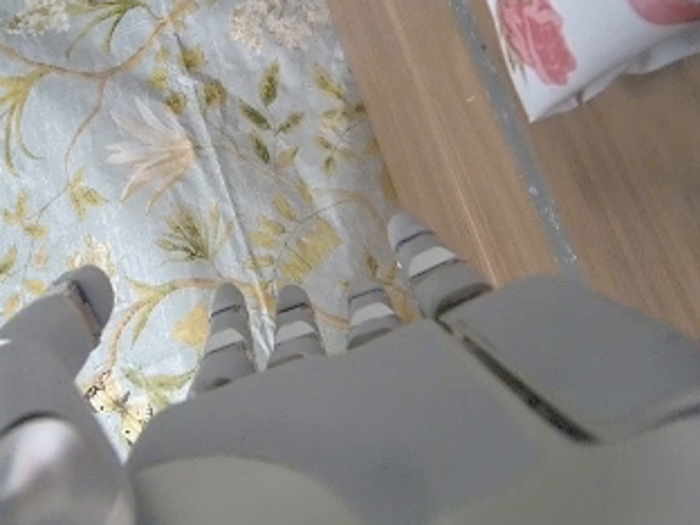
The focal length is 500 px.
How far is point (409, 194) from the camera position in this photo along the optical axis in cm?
48.8

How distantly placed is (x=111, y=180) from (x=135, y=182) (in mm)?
29

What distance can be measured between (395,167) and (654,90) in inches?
12.18

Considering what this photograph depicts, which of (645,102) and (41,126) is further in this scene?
(41,126)

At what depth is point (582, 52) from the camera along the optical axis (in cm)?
14.8

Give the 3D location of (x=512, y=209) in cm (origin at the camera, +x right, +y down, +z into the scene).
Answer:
(8.5, -2.8, 31.7)

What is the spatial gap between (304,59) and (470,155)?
273mm

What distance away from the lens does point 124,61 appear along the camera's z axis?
52.0 centimetres

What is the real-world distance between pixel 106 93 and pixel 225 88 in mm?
137

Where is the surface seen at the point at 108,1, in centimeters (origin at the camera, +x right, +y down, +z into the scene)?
(-28.5, -29.1, 53.4)

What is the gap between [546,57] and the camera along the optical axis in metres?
0.159

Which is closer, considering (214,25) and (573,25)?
(573,25)

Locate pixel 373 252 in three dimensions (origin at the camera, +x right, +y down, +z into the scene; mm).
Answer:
(17, -10, 511)

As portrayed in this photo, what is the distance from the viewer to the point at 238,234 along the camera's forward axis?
485 millimetres

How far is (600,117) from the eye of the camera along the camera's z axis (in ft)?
0.727

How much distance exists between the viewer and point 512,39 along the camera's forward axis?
170mm

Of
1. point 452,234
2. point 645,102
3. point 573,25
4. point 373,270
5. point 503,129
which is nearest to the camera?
point 573,25

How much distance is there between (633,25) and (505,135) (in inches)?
6.39

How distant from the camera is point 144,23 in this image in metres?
0.530

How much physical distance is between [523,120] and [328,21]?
13.67 inches

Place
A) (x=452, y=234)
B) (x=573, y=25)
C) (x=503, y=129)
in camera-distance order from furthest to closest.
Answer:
(x=452, y=234) → (x=503, y=129) → (x=573, y=25)

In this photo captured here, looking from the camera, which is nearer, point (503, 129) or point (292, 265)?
point (503, 129)

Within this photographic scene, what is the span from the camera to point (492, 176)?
0.322 m
